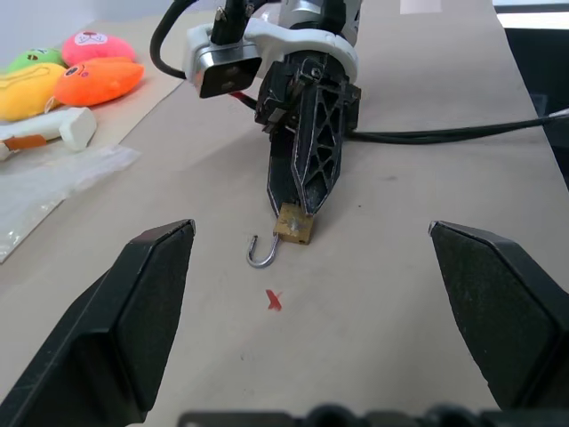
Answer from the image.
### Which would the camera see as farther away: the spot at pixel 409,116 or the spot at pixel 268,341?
the spot at pixel 409,116

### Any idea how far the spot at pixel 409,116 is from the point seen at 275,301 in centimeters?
20 centimetres

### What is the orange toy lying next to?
The yellow toy

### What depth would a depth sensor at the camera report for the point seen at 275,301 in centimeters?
20 centimetres

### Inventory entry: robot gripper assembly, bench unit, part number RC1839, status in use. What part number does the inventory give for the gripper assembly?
The inventory lists the gripper assembly's part number as RC1839.

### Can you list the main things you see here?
I can see a robot arm with a black gripper, a brass padlock, a red mark, some colorful soft-looking toys, a clear plastic bag, a white and orange object and black cables on a tabletop.

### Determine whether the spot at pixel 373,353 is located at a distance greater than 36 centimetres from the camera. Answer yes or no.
no

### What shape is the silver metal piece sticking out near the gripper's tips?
A curved hook, like a J

